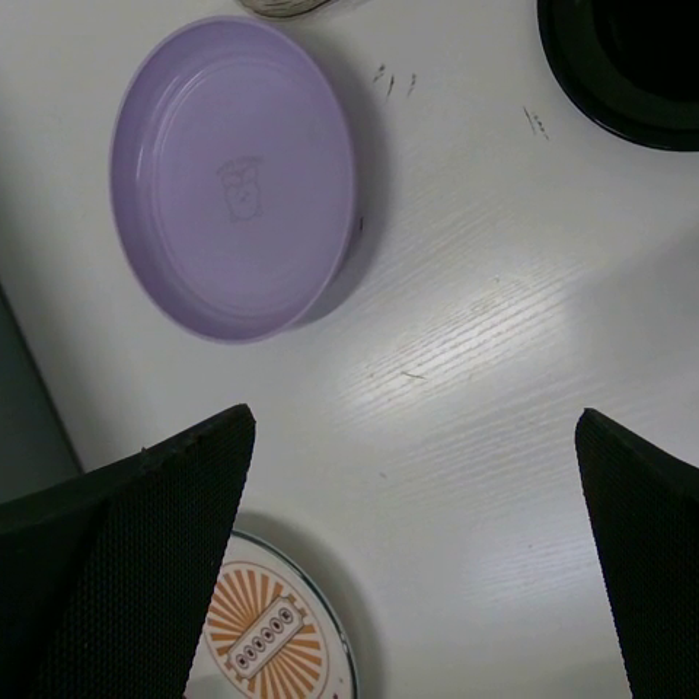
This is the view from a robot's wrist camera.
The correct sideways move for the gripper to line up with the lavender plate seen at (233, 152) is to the left.
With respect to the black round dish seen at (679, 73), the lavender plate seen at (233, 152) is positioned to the left in the frame.
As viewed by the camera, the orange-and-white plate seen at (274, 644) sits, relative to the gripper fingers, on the left.
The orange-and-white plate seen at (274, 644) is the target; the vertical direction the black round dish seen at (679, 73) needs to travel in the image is down.
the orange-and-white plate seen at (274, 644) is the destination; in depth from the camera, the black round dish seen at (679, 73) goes farther
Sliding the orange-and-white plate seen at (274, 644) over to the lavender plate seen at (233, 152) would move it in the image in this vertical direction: up.
